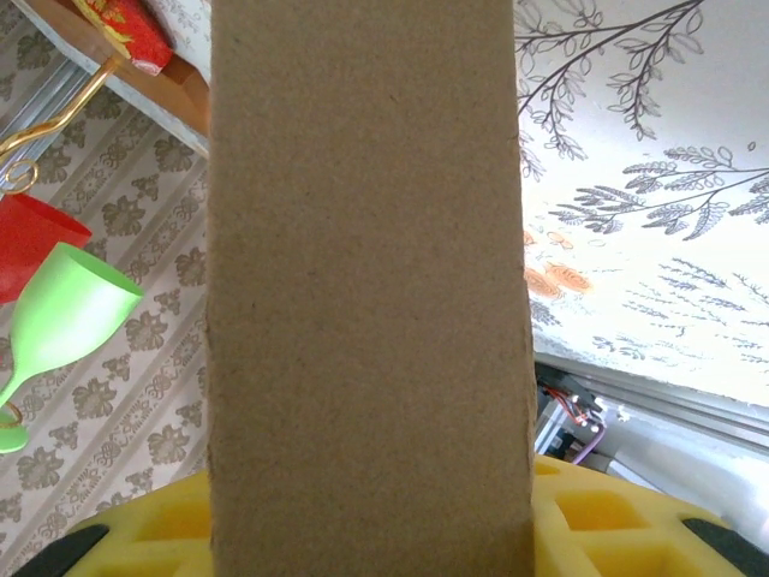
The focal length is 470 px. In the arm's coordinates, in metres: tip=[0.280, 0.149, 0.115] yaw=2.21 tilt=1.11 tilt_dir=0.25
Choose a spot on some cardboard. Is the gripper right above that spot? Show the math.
Cardboard: at (373, 367)
Where the gripper would land: (674, 72)
Offset right in the picture ≈ -0.015 m
Offset up in the picture ≈ 0.037 m, ignoring height (the point only appears below the landing spot because of the viewpoint)
Picture right, in the arm's axes = (cos(yaw), sin(yaw)) = (cos(2.21), sin(2.21)) = (-0.597, 0.803)
Picture up, in the arm's axes = (-sin(yaw), cos(yaw)) = (-0.803, -0.597)
Move = offset right * picture right + offset up * picture up = -0.015 * (-0.597, 0.803) + 0.037 * (-0.803, -0.597) = (-0.021, -0.034) m
Goal = tip + move = (0.280, 0.149) + (-0.021, -0.034) = (0.259, 0.115) m
Distance to move = sqrt((-0.021)^2 + (-0.034)^2) = 0.040 m
Lined up (within 0.02 m)? 0.040 >= 0.02, so no
